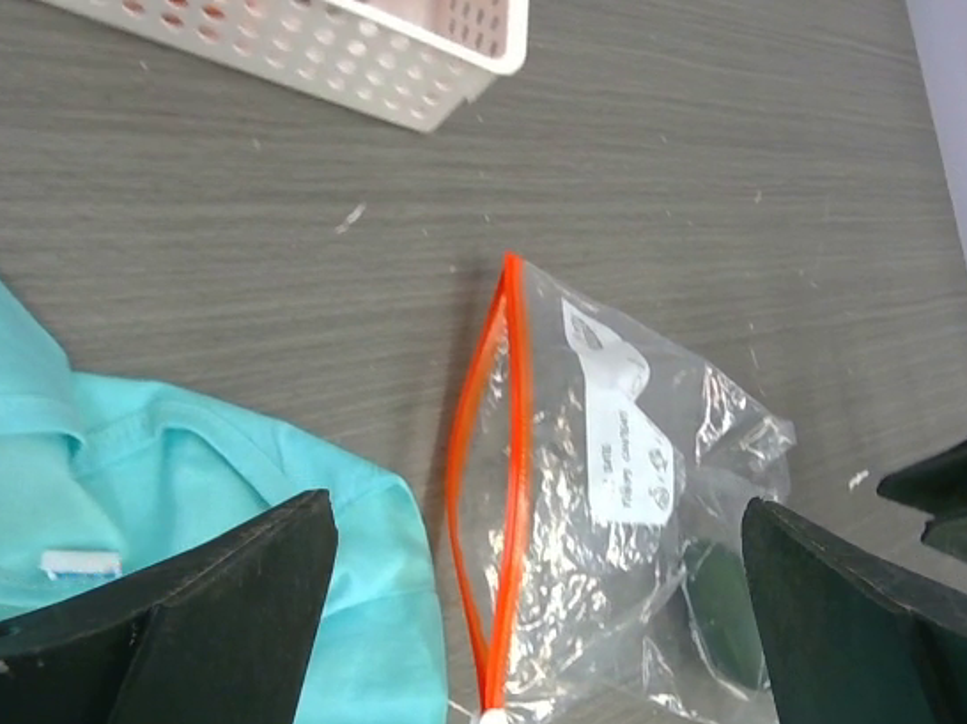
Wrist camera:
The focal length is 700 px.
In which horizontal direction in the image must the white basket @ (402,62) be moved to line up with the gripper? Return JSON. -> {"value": "right"}
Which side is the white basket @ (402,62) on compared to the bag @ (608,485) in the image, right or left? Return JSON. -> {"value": "left"}
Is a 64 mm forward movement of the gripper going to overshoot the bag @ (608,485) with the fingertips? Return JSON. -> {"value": false}
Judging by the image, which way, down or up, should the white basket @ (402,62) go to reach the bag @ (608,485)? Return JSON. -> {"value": "down"}
